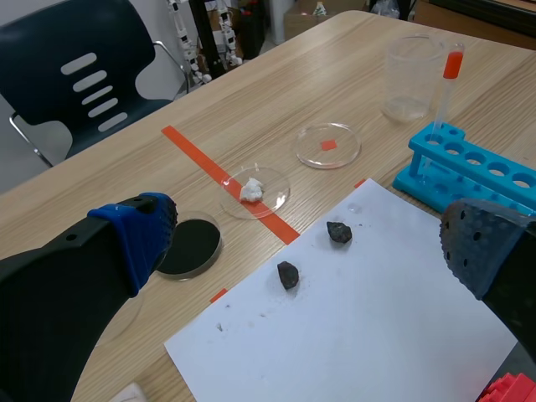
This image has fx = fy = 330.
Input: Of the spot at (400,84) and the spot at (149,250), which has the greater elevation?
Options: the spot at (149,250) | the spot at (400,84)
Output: the spot at (149,250)
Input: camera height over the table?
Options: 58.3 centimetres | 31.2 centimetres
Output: 31.2 centimetres
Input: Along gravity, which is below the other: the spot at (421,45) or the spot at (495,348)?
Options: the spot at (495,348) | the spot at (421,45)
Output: the spot at (495,348)
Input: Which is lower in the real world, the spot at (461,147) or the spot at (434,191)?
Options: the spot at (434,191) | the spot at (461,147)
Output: the spot at (434,191)
